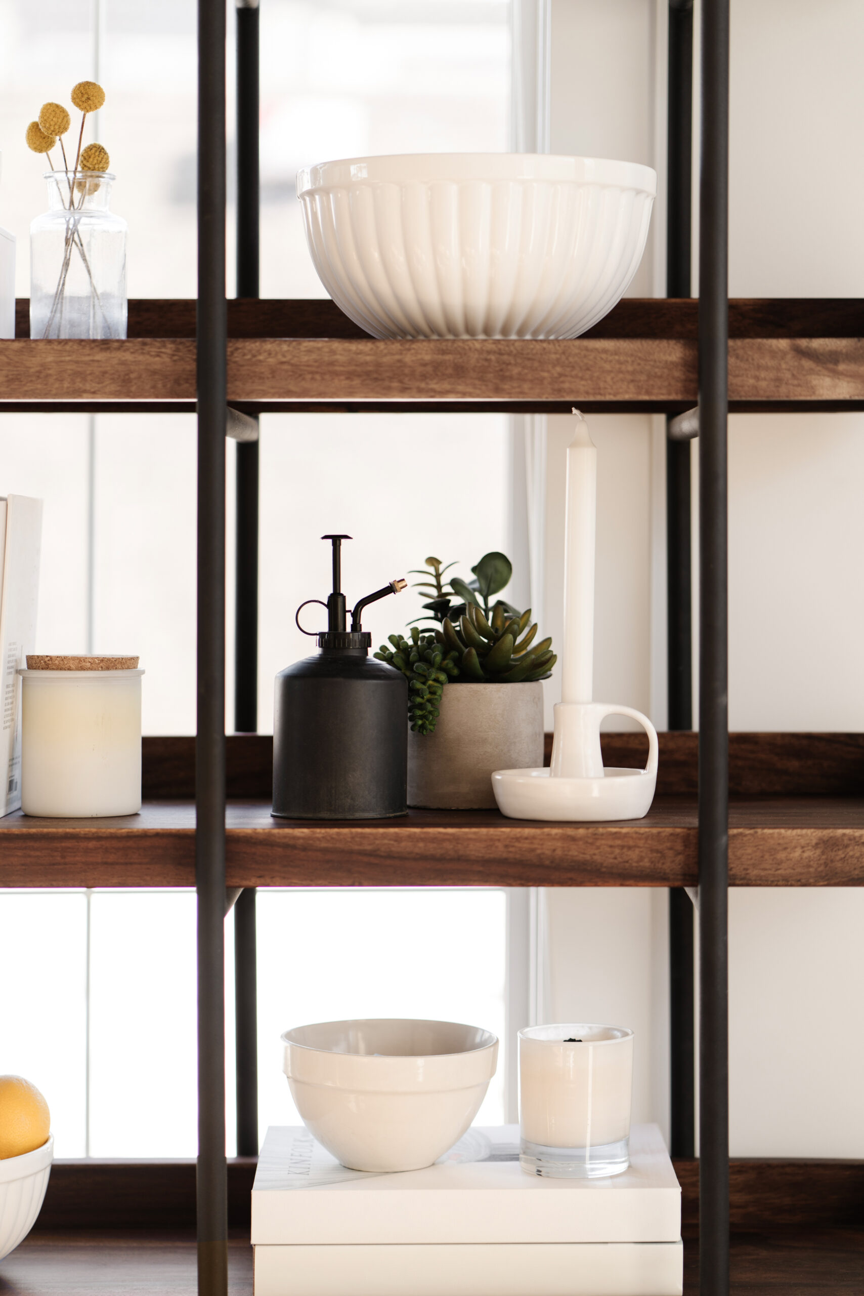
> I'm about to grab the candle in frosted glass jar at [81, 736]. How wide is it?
It measures about 0.08 m.
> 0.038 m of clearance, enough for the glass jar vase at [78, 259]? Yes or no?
No.
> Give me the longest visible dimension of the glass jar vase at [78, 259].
My estimate is 0.11 m.
